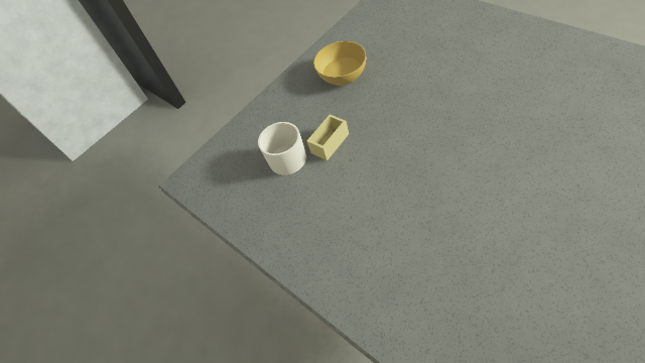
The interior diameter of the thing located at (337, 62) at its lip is 10.1 centimeters.
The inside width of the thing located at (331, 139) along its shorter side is 2.8 centimeters.
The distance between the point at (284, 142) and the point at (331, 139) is 9.8 centimeters.
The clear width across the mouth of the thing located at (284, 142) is 6.8 centimeters.
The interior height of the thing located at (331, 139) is 3.1 centimeters.
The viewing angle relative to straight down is 37°.
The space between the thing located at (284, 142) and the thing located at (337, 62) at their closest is 14.3 centimeters.
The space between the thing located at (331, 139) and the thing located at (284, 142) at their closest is 0.8 centimeters.
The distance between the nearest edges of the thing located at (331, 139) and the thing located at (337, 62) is 9.1 centimeters.
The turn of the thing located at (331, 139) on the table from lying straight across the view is 54°.
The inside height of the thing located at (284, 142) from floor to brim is 5.7 centimeters.
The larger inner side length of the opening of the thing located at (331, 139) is 6.1 centimeters.
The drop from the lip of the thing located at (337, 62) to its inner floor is 3.2 centimeters.
